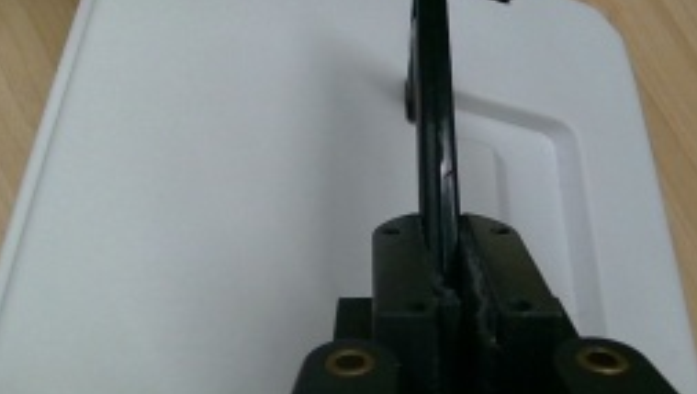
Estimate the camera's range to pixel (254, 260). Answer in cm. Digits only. 16.6
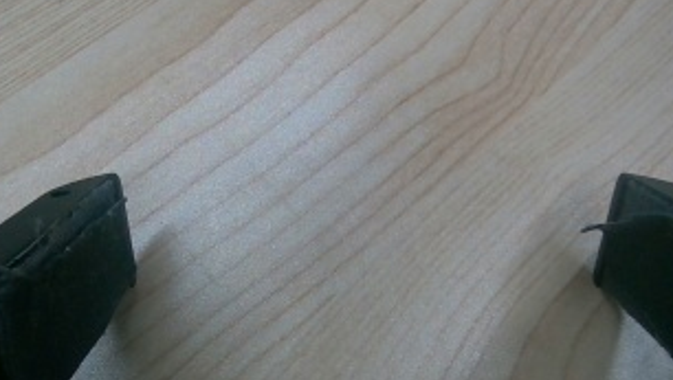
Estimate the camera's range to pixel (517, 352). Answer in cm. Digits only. 9.5
